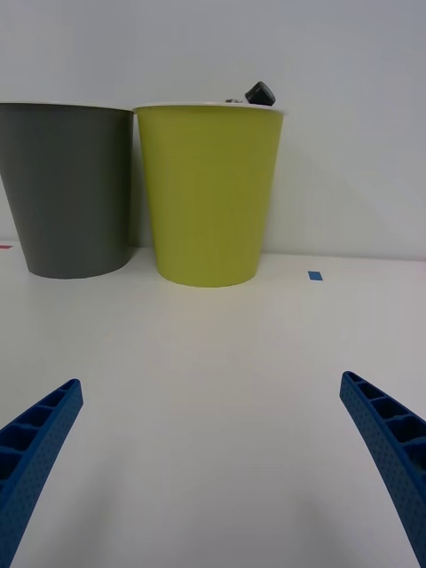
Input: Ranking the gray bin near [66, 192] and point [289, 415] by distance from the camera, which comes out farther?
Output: That's the gray bin near [66, 192].
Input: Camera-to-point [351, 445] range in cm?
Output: I'd estimate 24.0 cm.
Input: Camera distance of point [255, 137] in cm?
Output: Around 41.0 cm.
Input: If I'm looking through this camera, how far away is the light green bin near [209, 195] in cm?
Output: I'd say 43.3 cm.
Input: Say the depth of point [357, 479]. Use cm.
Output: Maybe 21.7 cm.
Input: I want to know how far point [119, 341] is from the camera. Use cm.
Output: Roughly 35.7 cm from the viewpoint.
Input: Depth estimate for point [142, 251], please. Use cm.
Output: Approximately 63.7 cm.
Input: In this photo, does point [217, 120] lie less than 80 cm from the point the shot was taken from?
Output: yes
